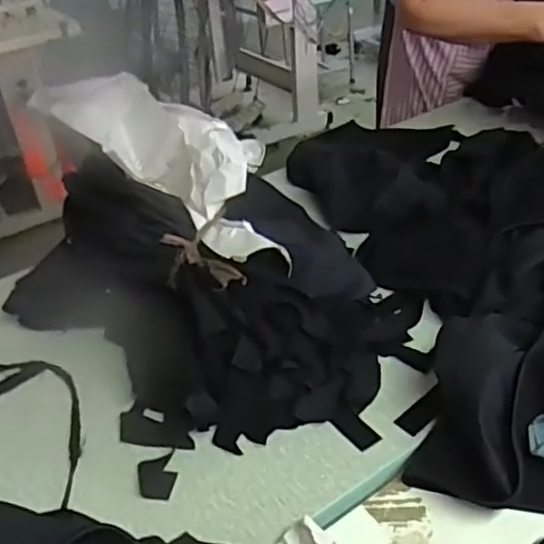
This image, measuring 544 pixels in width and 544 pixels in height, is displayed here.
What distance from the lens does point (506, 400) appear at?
1.975 ft

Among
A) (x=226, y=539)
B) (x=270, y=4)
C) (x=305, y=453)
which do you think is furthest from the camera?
(x=270, y=4)

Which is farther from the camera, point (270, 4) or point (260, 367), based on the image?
point (270, 4)

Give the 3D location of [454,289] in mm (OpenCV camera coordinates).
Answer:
(221, 21, 769)

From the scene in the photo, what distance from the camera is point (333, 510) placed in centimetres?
58.4

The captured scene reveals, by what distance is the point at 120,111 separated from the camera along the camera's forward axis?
0.759m

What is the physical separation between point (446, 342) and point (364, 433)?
0.127m

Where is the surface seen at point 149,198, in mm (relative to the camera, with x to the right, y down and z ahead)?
(-133, -80, 700)

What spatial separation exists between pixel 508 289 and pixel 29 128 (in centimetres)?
227.4

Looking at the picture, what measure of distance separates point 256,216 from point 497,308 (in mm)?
294

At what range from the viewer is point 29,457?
26.84 inches

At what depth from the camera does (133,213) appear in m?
0.704

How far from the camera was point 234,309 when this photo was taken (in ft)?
2.225

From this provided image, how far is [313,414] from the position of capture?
68.6 cm

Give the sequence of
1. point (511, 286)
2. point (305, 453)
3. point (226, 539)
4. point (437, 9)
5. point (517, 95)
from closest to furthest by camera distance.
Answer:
point (226, 539) < point (305, 453) < point (511, 286) < point (437, 9) < point (517, 95)

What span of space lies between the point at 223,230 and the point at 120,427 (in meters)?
0.244

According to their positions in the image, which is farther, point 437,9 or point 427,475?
point 437,9

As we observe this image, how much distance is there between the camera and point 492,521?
1.839 ft

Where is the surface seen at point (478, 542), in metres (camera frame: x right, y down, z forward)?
(0.176, 0.231, 0.542)

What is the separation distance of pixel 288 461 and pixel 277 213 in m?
0.276

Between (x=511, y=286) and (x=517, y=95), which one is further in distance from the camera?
(x=517, y=95)

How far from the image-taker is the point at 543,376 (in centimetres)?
61.8

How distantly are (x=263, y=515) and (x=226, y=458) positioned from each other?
0.255 ft
